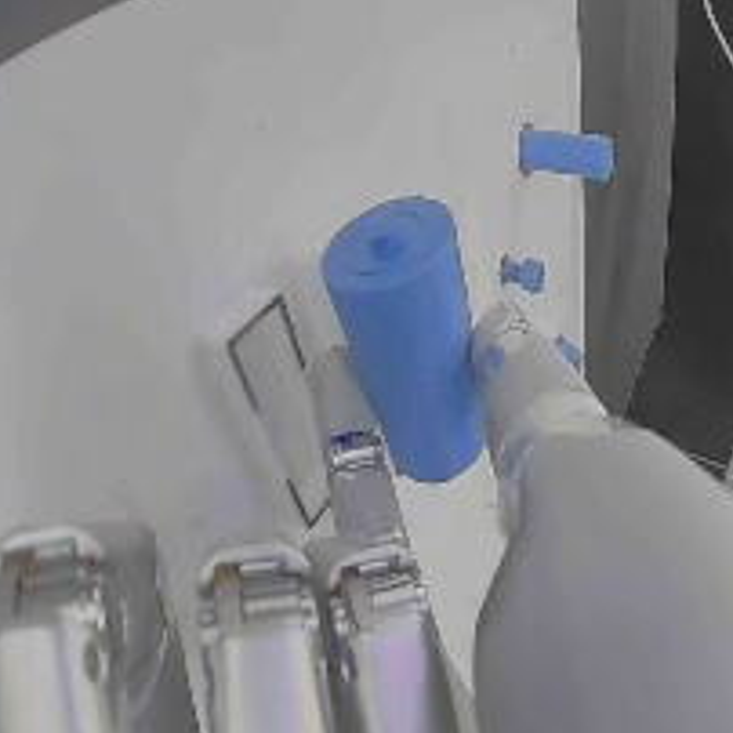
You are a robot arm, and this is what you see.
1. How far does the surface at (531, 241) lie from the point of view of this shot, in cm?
25.3 centimeters
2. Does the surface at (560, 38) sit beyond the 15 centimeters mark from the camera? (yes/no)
yes
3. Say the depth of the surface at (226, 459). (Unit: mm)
133 millimeters
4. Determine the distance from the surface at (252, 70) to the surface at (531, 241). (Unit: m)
0.175 meters
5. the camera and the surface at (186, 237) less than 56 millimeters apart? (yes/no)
no
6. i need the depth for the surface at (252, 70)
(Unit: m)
0.126 meters
